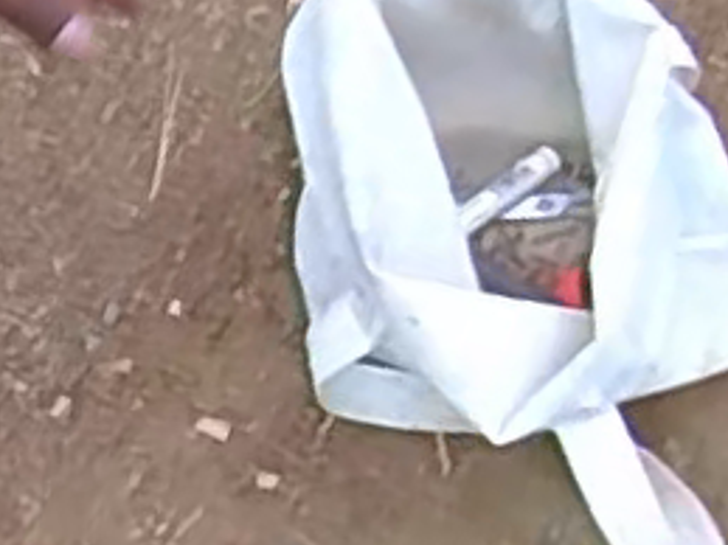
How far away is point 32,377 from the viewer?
0.832 m

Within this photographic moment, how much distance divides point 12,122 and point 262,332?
18.0 centimetres

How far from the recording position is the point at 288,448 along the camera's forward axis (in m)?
0.819

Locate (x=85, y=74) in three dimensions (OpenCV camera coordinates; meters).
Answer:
(-0.152, -0.108, 0.876)

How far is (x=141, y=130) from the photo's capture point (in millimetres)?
872

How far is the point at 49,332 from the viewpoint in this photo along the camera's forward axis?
840 mm

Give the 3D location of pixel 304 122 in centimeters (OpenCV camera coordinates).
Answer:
(-2.7, -6.9, 74.6)

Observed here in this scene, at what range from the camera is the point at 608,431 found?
2.465 ft

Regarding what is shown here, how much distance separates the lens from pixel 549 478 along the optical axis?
2.624ft

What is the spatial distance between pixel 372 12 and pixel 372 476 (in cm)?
22.9

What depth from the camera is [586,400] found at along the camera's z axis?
0.703 m

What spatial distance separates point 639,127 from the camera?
2.511 feet

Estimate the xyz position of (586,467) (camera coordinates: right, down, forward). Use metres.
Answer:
(0.101, 0.089, 0.758)

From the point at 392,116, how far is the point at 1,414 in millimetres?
257

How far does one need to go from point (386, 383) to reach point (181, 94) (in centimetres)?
20.4

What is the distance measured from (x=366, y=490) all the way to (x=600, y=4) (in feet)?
0.858

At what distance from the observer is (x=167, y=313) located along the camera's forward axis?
0.845 metres
